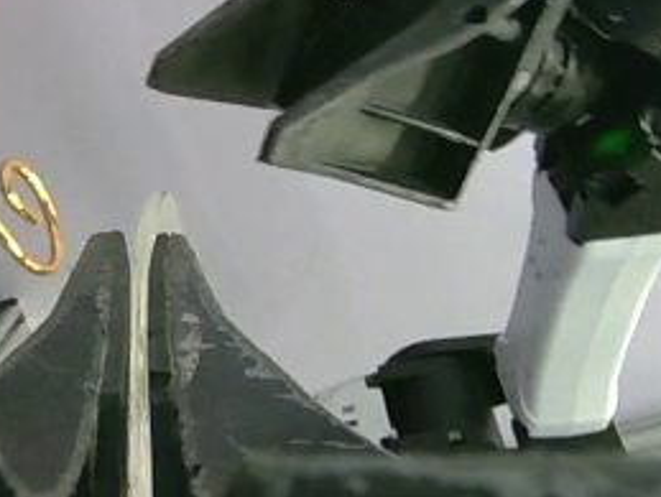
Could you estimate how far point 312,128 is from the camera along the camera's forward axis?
301mm

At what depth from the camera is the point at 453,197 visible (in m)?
0.342

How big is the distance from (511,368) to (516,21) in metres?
0.326

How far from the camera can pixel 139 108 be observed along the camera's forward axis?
0.887 metres

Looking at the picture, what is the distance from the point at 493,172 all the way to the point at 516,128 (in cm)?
50.8

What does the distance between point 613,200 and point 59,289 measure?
0.631m

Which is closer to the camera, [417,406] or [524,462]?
[524,462]

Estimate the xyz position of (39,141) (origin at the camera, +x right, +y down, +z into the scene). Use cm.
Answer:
(-27.0, -9.8, 89.7)

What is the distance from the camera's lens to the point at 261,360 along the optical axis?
0.095m

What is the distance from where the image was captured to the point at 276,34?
13.94 inches

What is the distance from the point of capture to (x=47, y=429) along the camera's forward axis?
2.95 inches

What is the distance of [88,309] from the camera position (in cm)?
10.4

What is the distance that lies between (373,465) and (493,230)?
90.4 centimetres

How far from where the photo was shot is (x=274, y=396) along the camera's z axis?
3.37 inches

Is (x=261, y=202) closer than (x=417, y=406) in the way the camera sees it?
No

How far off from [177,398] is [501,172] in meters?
0.845

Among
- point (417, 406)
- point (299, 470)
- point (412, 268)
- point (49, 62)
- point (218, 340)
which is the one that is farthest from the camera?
point (412, 268)

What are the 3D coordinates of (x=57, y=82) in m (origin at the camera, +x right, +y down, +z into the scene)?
(-0.249, -0.150, 0.878)

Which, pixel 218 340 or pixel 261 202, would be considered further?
pixel 261 202

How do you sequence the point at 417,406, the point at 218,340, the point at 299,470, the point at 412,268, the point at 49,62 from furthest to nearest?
1. the point at 412,268
2. the point at 49,62
3. the point at 417,406
4. the point at 218,340
5. the point at 299,470

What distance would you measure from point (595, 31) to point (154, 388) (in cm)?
35.8

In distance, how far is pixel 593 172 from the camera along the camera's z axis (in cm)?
45.2

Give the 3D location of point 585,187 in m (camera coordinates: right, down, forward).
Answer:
(0.109, -0.028, 0.458)
